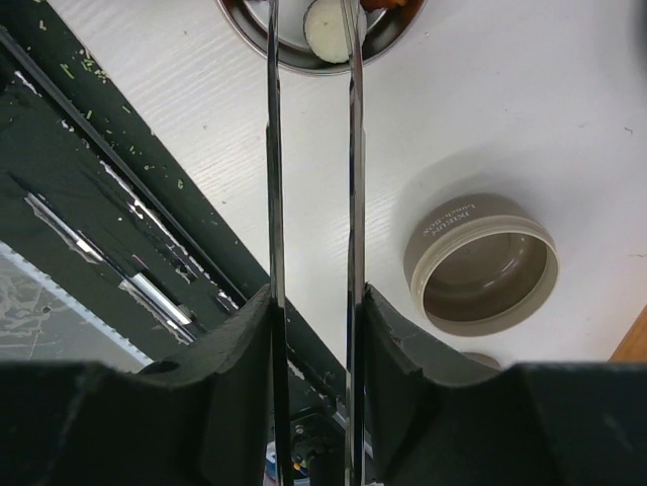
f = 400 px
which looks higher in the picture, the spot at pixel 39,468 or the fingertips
the fingertips

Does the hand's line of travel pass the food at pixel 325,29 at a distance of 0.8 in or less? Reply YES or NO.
NO

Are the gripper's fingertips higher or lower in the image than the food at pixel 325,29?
lower

